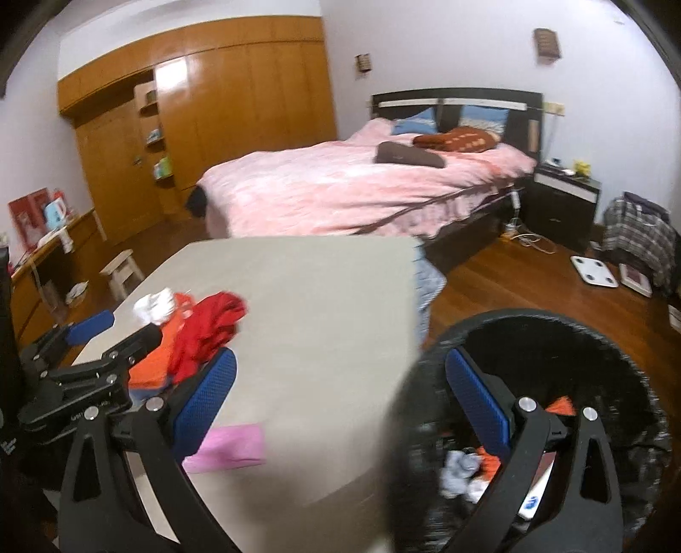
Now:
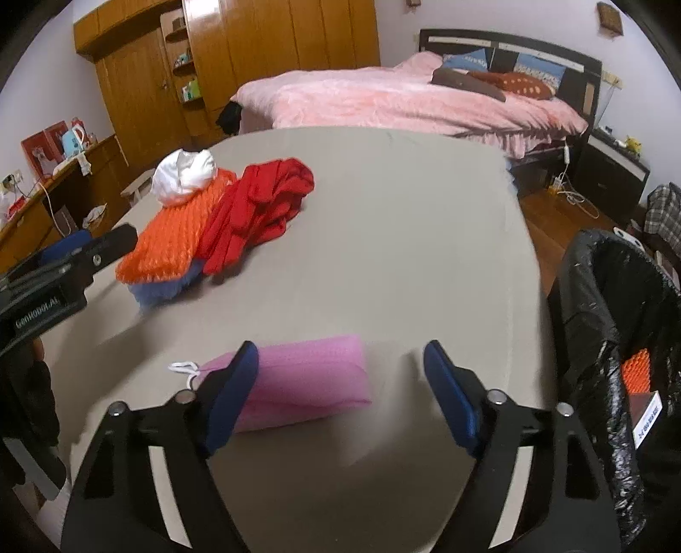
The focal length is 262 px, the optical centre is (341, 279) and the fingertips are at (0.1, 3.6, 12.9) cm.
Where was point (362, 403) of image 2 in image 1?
[258, 461]
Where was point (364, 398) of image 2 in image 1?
[258, 458]
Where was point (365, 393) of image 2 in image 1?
[260, 456]
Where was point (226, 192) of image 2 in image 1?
[183, 325]
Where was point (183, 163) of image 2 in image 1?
[152, 303]
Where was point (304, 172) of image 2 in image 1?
[237, 303]
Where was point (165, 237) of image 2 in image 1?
[148, 361]
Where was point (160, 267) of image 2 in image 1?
[148, 382]
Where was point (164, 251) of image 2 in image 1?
[148, 371]
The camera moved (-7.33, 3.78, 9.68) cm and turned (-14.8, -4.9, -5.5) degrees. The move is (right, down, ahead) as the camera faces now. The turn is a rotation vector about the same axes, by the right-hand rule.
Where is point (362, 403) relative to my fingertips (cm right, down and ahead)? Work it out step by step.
In image 1: (258, 461)
Lens distortion: too large to triangulate
Depth by eye ~ 11.2 cm
Right of the camera ~ 1.0 cm
Down from the camera ~ 5.8 cm
Offset = (right, down, depth) - fingertips = (1.0, 5.8, 11.2) - (0.1, 3.6, 12.9) = (0.9, 2.2, -1.7) cm
Would the fingertips close on that exact spot? maybe
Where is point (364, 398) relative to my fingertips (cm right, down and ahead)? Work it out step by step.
In image 1: (258, 458)
Lens distortion: too large to triangulate
Depth by eye ~ 11.2 cm
Right of the camera ~ 1.1 cm
Down from the camera ~ 5.6 cm
Offset = (right, down, depth) - fingertips = (1.1, 5.6, 11.2) - (0.1, 3.6, 12.9) = (1.0, 2.0, -1.7) cm
Would the fingertips close on that exact spot? maybe
